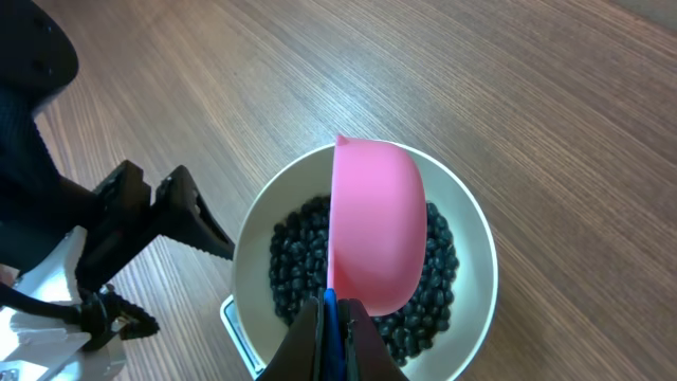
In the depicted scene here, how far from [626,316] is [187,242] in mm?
311

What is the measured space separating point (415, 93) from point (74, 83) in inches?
20.98

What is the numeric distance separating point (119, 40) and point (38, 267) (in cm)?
48.6

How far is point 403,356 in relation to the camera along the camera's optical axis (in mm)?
234

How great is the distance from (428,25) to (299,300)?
0.315 m

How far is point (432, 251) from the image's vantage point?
252 mm

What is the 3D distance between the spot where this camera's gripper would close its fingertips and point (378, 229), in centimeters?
3.6

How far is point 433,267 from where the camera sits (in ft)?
0.819

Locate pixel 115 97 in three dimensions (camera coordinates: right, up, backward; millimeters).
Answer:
(-319, 133, -495)

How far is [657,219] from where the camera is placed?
25.8 cm

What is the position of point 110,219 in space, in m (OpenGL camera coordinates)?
(-0.126, -0.017, -0.190)

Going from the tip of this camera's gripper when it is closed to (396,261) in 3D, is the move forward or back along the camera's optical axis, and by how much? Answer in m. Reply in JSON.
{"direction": "forward", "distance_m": 0.025}

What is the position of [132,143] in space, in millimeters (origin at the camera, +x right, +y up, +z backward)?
(-269, 61, -453)

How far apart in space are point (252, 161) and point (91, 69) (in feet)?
1.190

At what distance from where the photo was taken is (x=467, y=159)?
1.034 ft

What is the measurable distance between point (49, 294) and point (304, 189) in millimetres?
159

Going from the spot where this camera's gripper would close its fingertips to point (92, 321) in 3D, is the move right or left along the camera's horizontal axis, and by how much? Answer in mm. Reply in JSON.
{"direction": "left", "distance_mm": 114}

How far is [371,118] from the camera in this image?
14.12 inches

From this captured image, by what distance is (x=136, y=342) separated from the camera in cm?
35.9

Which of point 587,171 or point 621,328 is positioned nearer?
point 621,328

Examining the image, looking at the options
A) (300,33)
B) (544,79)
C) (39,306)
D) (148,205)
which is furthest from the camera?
(300,33)

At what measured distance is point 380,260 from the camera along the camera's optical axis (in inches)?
4.68

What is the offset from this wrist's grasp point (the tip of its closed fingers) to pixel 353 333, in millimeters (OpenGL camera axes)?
(4, 5, 24)

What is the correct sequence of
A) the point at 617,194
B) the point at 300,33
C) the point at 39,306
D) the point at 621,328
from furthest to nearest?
the point at 300,33 > the point at 617,194 > the point at 621,328 > the point at 39,306

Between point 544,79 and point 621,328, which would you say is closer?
point 621,328

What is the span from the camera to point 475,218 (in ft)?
0.684

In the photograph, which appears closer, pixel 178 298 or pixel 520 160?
pixel 520 160
